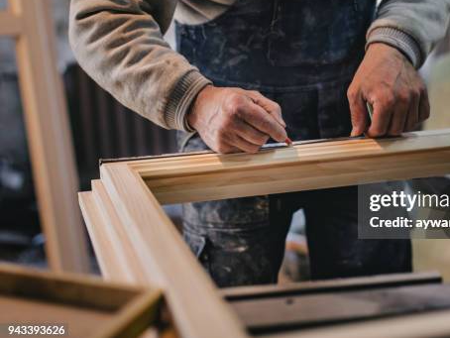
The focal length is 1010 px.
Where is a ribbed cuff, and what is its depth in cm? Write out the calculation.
Location: (183, 100)
Opposite edges: (170, 128), (196, 71)
Size in pixels = √((196 - 170)² + (128 - 71)²) = 63 px
True size ≈ 8.3 cm
Distance = focal length · true size / size in pixels = 1010 · 8.3 / 63 = 133.1 cm
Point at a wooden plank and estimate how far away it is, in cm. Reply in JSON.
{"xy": [357, 162], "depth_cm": 132.6}
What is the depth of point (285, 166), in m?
1.302
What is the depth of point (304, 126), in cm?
153.8
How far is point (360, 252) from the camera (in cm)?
156.2
